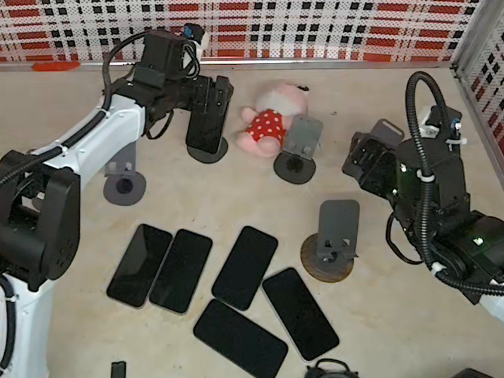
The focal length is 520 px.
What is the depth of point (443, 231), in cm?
57.0
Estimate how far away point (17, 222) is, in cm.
56.9
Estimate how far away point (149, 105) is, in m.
0.712
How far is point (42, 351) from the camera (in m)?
0.652
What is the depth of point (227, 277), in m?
0.904
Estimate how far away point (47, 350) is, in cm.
65.4
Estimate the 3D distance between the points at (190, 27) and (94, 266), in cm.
45.3
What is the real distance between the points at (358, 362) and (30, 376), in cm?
50.4
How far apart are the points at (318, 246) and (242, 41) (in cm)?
57.5
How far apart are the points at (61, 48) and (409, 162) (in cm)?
91.3
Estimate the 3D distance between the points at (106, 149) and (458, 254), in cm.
41.0
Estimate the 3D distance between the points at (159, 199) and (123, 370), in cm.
31.5
